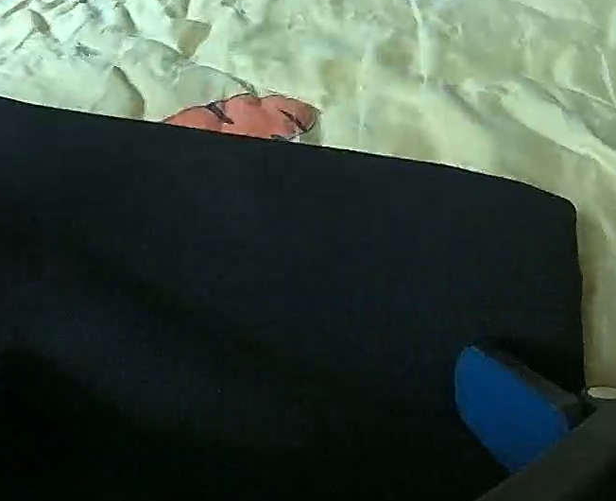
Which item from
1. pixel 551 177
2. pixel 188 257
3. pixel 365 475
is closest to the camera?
pixel 365 475

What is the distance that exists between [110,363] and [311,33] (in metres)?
0.177

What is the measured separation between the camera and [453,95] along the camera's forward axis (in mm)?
240

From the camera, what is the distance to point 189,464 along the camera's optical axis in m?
0.134

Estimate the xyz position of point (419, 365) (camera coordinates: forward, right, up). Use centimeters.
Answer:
(14.8, 2.4, -2.4)

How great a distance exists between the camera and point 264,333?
5.95 inches

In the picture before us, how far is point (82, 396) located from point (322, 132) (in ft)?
0.391

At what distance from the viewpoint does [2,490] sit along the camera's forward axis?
0.386ft

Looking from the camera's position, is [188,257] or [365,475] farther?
[188,257]

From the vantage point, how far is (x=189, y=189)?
0.175m

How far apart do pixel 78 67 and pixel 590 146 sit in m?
0.186

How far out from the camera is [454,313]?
0.156m

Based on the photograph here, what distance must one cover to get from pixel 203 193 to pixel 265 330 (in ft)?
0.137

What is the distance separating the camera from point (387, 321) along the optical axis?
0.154 m

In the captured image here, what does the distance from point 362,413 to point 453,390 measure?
0.064ft

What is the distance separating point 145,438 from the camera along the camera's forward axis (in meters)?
0.136

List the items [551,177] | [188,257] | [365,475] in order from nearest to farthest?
[365,475] → [188,257] → [551,177]

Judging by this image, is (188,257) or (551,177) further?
(551,177)

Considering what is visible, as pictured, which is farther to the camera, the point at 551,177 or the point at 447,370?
the point at 551,177

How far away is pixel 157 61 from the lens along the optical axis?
0.257m

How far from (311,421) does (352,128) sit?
0.112 m

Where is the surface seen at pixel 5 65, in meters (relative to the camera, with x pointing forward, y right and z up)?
(0.255, -0.119, 0.072)

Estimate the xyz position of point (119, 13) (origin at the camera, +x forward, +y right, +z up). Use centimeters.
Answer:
(28.7, -8.1, 10.2)
